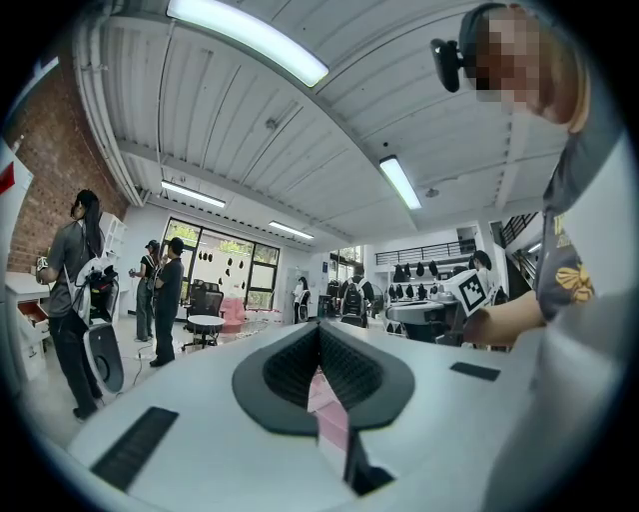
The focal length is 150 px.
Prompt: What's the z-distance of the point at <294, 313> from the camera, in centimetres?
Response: 446.2 centimetres

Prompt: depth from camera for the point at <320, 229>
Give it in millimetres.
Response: 3812 millimetres

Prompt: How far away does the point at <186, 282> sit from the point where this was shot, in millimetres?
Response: 3160 millimetres

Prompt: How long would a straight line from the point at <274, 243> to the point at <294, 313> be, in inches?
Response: 97.9 inches

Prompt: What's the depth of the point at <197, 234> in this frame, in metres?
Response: 3.494 metres

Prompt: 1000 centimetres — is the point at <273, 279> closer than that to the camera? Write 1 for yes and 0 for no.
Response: 1

